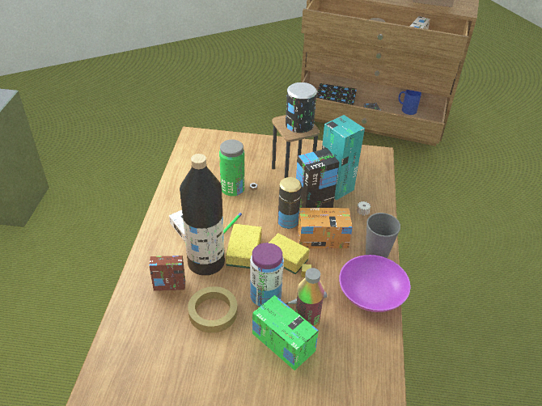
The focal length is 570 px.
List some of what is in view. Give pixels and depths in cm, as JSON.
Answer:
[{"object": "jar", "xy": [266, 272], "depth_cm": 116.6}, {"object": "bowl", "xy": [374, 283], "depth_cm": 130.7}, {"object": "sponge", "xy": [242, 245], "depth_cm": 133.7}]

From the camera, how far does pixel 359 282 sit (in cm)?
130.7

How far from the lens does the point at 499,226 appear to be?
2670 mm

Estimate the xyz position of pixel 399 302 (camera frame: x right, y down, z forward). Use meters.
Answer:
(0.284, 0.220, 1.247)

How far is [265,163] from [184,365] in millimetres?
672

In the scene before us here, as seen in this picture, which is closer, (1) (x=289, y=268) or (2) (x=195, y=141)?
(1) (x=289, y=268)

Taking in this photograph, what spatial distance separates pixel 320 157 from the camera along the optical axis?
137.9 centimetres

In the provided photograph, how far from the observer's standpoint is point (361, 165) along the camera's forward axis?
5.358 ft

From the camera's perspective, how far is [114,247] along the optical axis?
8.214 feet

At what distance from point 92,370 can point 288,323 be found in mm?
401

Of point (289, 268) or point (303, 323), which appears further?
point (289, 268)

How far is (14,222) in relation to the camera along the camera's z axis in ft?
8.40

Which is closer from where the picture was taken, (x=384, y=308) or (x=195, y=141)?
(x=384, y=308)

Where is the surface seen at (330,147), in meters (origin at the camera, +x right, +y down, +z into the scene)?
(0.152, -0.141, 1.442)

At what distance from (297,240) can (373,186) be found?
30.5 cm

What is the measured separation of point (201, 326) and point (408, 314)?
4.294 ft

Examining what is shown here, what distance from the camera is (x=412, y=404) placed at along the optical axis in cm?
199.1

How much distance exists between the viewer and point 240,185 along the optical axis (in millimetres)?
1498
